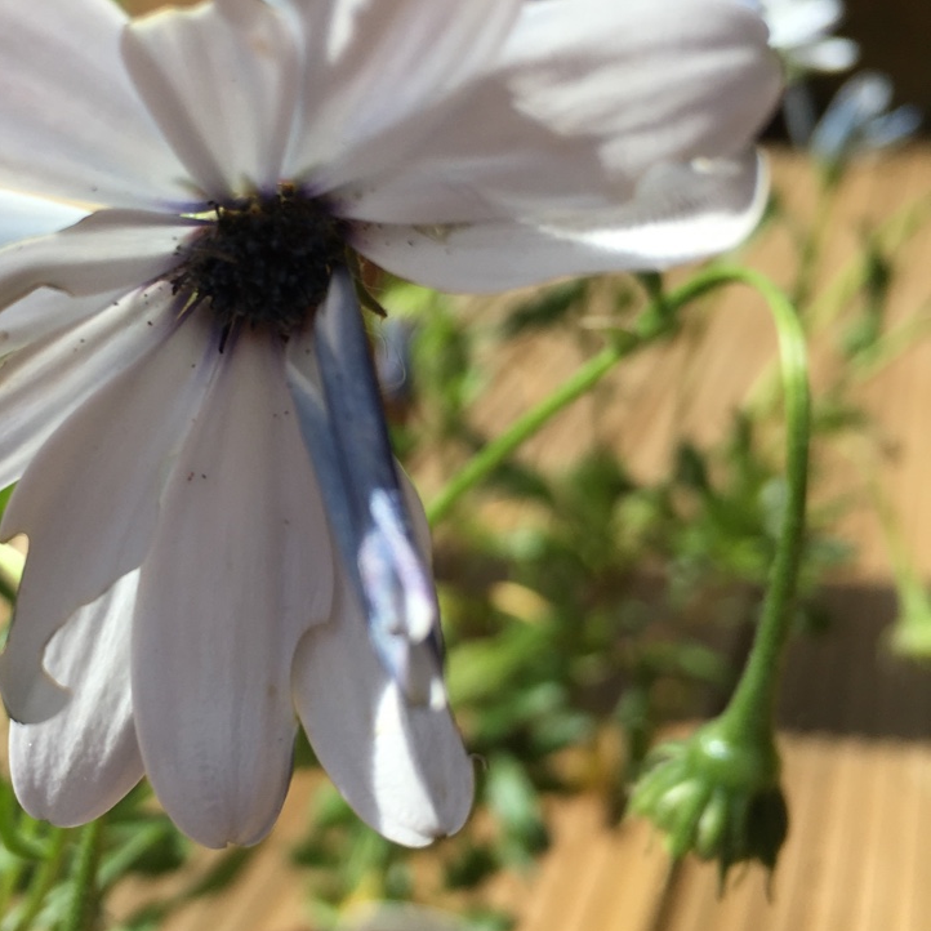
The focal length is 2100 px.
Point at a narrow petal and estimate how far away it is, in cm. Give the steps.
Pixel: (230, 607)
Edge pixels: (204, 841), (254, 335)
Size in pixels = √((254 − 204)² + (841 − 335)²) = 508 px
Physical size ≈ 3.0 cm
Depth = focal length × physical size / size in pixels = 2100 × 3.0 / 508 = 12.4 cm
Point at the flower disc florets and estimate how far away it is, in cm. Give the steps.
Pixel: (263, 262)
Edge pixels: (179, 297), (342, 226)
Size in pixels = √((342 − 179)² + (297 − 226)²) = 178 px
Physical size ≈ 1.1 cm
Depth = focal length × physical size / size in pixels = 2100 × 1.1 / 178 = 13.0 cm
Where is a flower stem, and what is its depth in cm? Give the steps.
Pixel: (796, 460)
Edge pixels: (637, 319), (771, 716)
Size in pixels = √((771 − 637)² + (716 − 319)²) = 419 px
Physical size ≈ 2.7 cm
Depth = focal length × physical size / size in pixels = 2100 × 2.7 / 419 = 13.5 cm
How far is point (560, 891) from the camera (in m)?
0.281
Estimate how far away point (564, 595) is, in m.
0.318
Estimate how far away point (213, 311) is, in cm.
12.8
